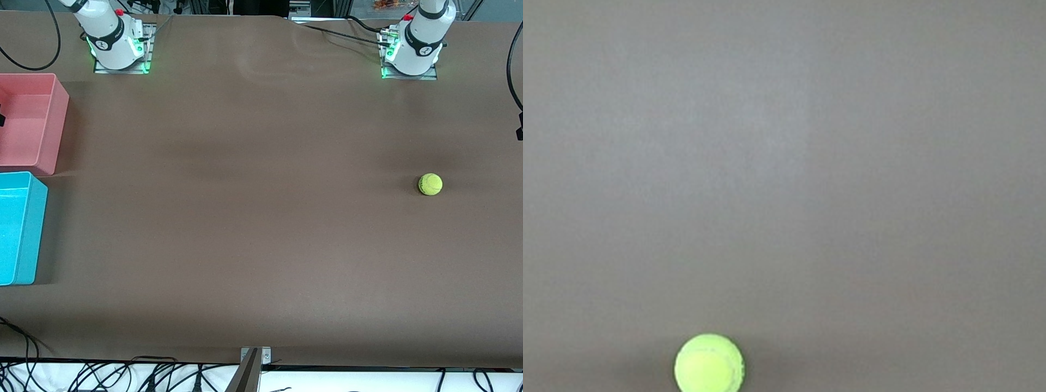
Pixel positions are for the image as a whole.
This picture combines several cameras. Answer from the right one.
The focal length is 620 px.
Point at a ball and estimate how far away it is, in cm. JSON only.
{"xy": [710, 368], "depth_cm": 56.1}
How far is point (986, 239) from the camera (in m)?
0.59
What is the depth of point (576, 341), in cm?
60.7
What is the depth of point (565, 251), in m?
0.60
